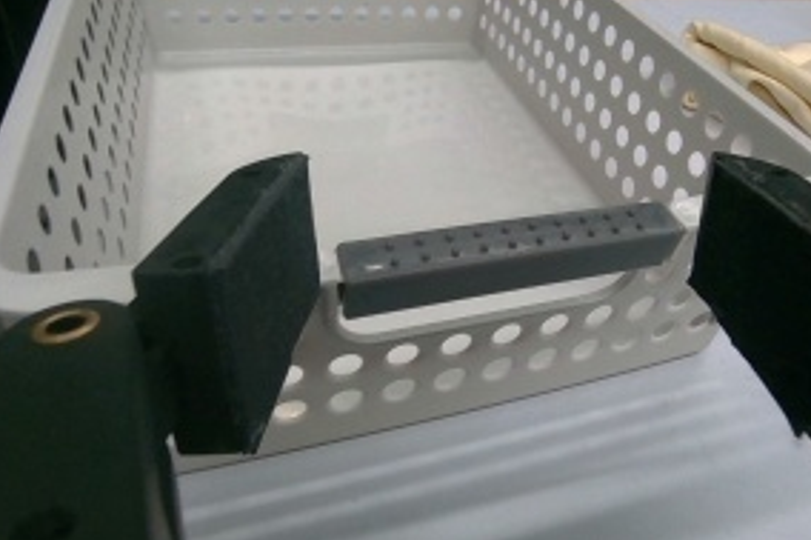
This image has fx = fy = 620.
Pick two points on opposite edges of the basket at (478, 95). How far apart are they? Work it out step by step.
Actual size: about 23.8 cm
Opposite edges: (46, 11), (704, 348)
Size in the image = sqrt((704 - 46)^2 + (348 - 11)^2) = 739 px
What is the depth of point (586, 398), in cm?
20.5
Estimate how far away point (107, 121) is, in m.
0.213
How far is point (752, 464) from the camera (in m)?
0.193
